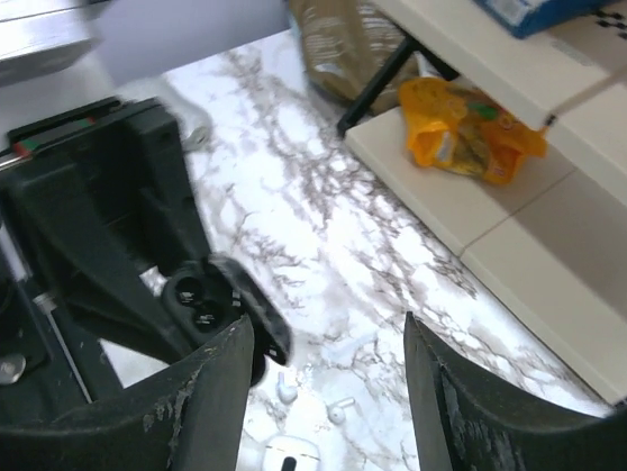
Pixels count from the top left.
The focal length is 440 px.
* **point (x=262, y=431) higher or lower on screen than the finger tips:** lower
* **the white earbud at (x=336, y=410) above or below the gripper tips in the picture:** below
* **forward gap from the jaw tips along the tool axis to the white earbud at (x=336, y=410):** 9.8 cm
